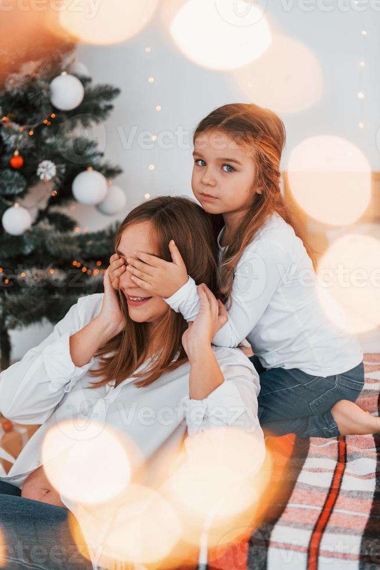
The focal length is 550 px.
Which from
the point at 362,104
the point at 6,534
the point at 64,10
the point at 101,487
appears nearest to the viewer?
the point at 6,534

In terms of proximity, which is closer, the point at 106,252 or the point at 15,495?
the point at 15,495

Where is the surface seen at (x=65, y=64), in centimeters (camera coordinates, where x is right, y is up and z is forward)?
(-54, 96, 241)

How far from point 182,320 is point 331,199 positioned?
62.6 inches

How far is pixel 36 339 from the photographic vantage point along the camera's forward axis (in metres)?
2.88

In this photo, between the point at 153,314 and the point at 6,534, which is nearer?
the point at 6,534

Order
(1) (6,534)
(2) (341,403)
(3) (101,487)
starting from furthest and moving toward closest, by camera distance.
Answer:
(2) (341,403) → (3) (101,487) → (1) (6,534)

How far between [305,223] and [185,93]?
88 centimetres

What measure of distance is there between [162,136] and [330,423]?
6.15ft

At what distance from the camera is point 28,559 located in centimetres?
91

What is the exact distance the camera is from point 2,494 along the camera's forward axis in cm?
106

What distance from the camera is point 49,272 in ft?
7.63

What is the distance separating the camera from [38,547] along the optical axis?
932 mm

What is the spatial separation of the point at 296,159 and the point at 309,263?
1.39 m

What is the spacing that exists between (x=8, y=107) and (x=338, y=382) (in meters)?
1.57

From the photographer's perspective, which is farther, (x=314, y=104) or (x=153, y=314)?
(x=314, y=104)

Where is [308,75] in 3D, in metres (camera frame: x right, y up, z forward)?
(0.56, 0.99, 2.61)

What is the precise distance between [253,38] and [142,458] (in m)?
2.17

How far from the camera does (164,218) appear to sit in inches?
46.7

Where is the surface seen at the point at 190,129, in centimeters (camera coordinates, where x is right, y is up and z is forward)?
(0, 78, 279)

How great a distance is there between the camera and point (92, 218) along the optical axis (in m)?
2.91

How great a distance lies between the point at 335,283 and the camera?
2.60 meters

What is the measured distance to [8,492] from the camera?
1.18m
